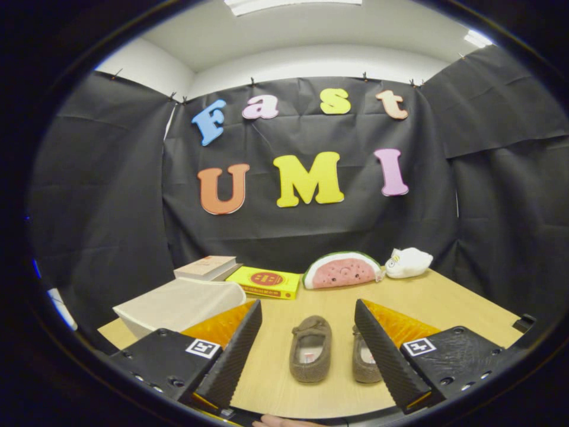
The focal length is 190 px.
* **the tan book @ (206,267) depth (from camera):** 0.69 metres
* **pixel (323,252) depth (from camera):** 0.95 metres
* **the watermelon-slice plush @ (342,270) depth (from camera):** 0.64 metres
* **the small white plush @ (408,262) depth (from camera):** 0.58 metres
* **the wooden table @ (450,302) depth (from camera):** 0.33 metres
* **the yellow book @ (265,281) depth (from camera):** 0.65 metres
